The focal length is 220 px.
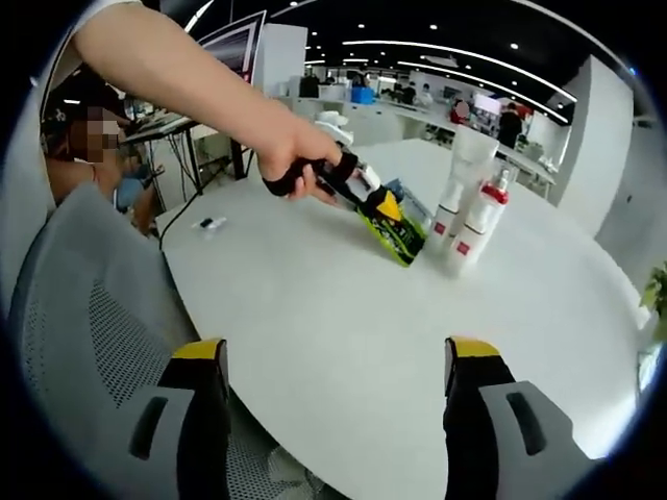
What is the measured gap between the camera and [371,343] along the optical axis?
0.20 m

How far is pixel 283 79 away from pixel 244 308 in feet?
15.64

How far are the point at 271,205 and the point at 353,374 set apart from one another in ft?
1.01

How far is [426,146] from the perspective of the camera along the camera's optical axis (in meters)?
0.89

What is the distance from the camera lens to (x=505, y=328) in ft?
0.68

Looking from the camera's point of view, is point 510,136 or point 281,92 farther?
point 281,92

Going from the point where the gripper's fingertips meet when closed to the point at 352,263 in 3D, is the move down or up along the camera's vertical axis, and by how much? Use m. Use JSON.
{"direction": "up", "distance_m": 0.034}

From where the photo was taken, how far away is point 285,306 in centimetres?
22.8

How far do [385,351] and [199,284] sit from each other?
0.23m

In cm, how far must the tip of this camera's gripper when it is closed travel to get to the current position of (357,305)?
11.0

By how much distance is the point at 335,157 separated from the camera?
10.25 inches

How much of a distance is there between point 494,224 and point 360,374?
0.763ft

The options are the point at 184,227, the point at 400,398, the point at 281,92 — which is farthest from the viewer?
the point at 281,92

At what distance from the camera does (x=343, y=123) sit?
0.29m

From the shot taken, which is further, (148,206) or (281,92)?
(281,92)

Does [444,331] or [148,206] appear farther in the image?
[148,206]

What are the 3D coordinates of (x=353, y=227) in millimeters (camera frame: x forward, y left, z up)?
(345, -29, 29)

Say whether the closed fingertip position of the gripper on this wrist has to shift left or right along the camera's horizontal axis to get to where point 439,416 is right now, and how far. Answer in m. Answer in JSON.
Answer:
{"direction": "right", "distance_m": 0.083}

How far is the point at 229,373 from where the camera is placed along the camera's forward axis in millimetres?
163

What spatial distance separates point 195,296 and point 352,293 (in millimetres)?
191

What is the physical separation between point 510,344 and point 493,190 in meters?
0.19

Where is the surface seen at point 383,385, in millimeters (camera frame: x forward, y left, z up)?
(168, -43, -126)

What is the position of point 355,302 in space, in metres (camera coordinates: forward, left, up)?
(0.239, -0.023, -0.063)

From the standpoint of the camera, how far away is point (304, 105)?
123.48 inches

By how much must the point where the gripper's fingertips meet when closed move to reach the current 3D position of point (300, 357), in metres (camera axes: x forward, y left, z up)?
(0.058, 0.044, -0.049)

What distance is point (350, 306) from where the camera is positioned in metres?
0.23

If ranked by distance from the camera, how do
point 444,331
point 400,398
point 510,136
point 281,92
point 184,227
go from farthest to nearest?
point 281,92 → point 510,136 → point 184,227 → point 444,331 → point 400,398
